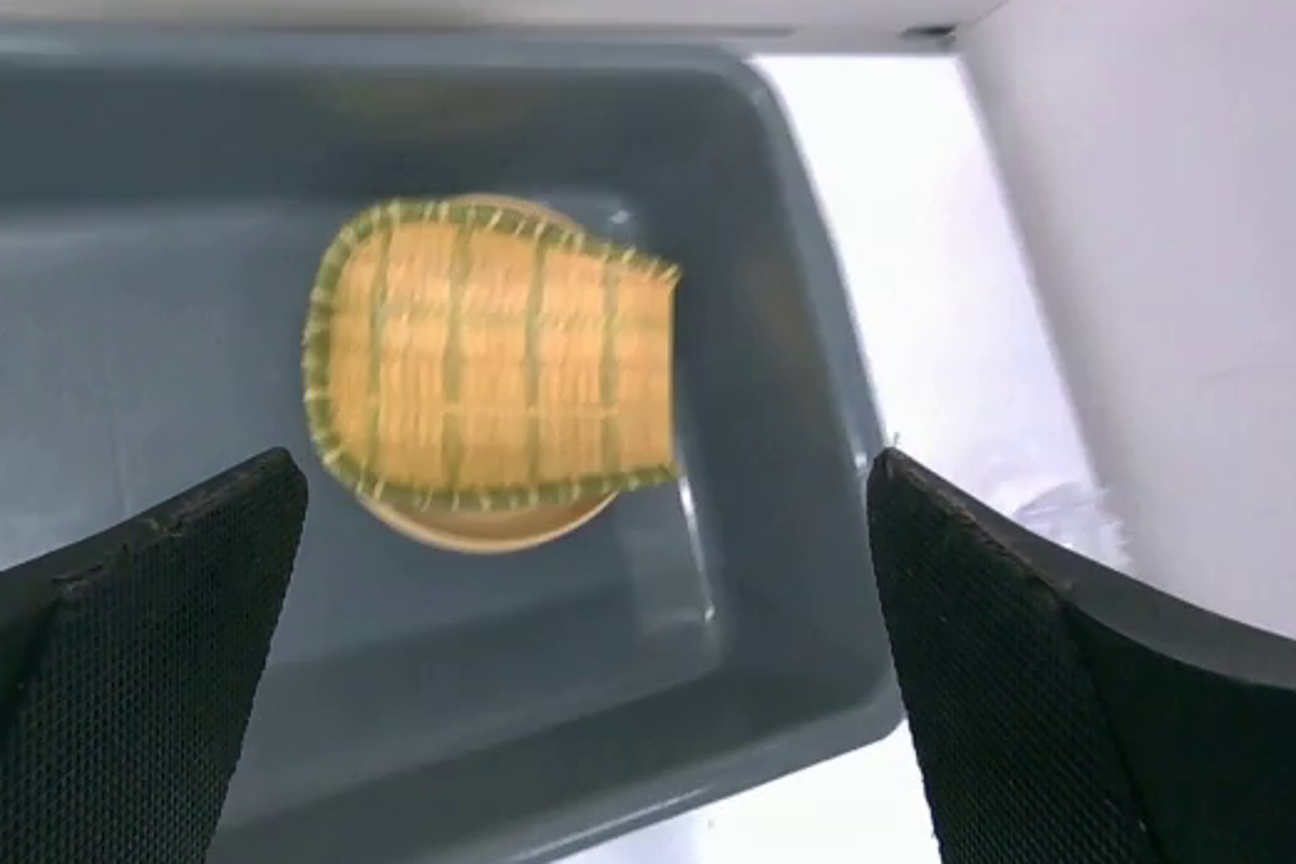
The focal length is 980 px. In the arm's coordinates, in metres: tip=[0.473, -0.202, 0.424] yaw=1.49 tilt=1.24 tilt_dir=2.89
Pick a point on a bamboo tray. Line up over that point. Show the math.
Bamboo tray: pixel (490, 386)
Spot straight below the gripper: (257, 600)
Offset right in the picture ≈ 0.108 m
Offset up in the picture ≈ 0.122 m
Picture right, in the arm's axes = (cos(yaw), sin(yaw)) = (cos(1.49), sin(1.49)) = (0.081, 0.997)
Picture up, in the arm's axes = (-sin(yaw), cos(yaw)) = (-0.997, 0.081)
Move = offset right * picture right + offset up * picture up = 0.108 * (0.081, 0.997) + 0.122 * (-0.997, 0.081) = (-0.113, 0.118) m
Target = tip + move = (0.473, -0.202) + (-0.113, 0.118) = (0.360, -0.084) m
Distance to move = sqrt((-0.113)^2 + 0.118^2) = 0.163 m
Lined up to begin with (within 0.02 m)? 0.163 >= 0.02, so no
